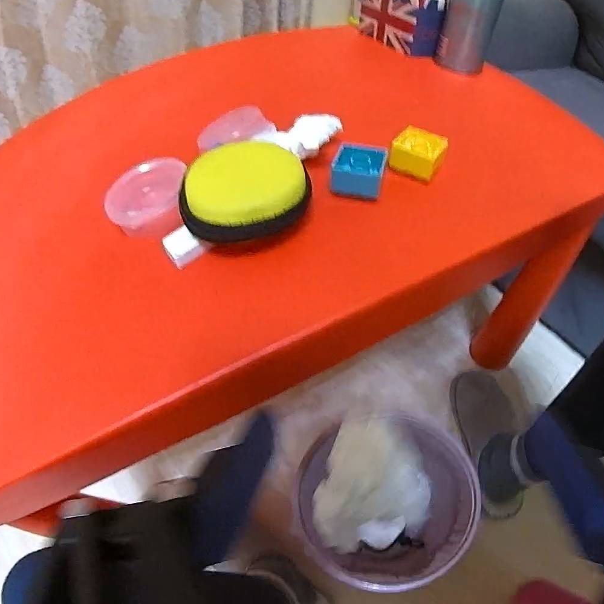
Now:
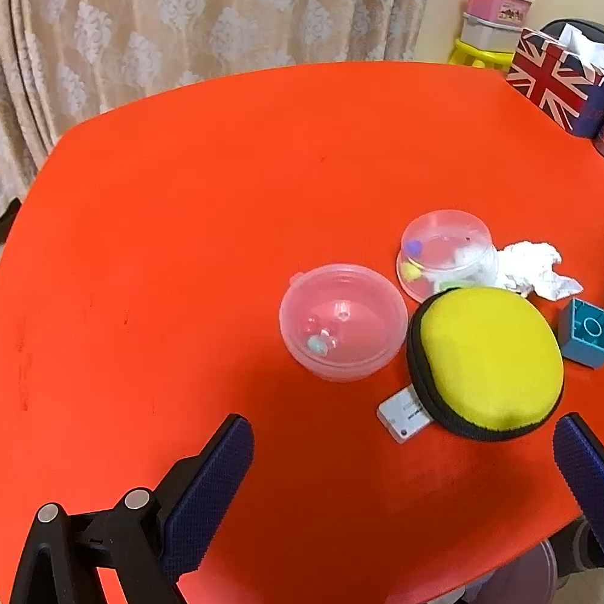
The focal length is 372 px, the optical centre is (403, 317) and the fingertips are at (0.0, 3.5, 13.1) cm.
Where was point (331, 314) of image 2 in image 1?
[139, 195]
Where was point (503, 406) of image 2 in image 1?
[242, 206]
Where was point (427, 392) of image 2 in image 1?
[185, 213]
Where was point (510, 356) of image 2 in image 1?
[250, 174]
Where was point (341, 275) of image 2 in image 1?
[149, 168]
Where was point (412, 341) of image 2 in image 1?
[182, 186]
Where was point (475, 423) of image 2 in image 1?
[219, 224]
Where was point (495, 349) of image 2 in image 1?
[238, 172]
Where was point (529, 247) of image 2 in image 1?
[308, 119]
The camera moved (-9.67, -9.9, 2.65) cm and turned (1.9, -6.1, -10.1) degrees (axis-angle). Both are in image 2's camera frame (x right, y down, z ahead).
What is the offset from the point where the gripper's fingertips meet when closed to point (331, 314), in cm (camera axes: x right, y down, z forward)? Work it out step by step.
In image 1: (139, 195)
Lens distortion: too large to triangulate
Depth ≈ 18.7 cm
Right of the camera = (x − centre x) × depth ÷ focal length = (331 − 403) × 18.7 ÷ 372 = -3.6 cm
Down from the camera = (y − centre y) × depth ÷ focal length = (314 − 317) × 18.7 ÷ 372 = -0.2 cm
From the fingertips = (right, down, depth) − fingertips = (-3.6, -0.2, 18.7) − (0.0, 3.5, 13.1) = (-3.6, -3.7, 5.6) cm
Between the fingers? no
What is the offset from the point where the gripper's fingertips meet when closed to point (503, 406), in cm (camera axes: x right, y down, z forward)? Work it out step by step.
In image 1: (242, 206)
Lens distortion: too large to triangulate
Depth ≈ 14.7 cm
Right of the camera ≈ 4.1 cm
Down from the camera ≈ 3.7 cm
From the fingertips = (right, down, depth) − fingertips = (4.1, 3.7, 14.7) − (0.0, 3.5, 13.1) = (4.1, 0.2, 1.6) cm
Between the fingers? maybe
